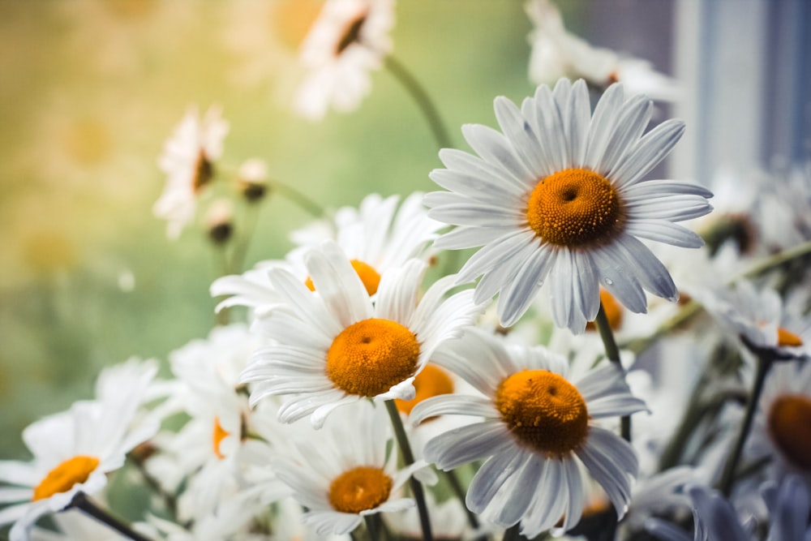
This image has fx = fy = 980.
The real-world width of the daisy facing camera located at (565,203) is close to 7.0 cm.
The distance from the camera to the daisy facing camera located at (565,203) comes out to 24.0 cm.
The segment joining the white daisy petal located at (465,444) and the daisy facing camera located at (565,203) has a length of 6.4 cm.
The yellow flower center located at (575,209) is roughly 2.4 cm across.
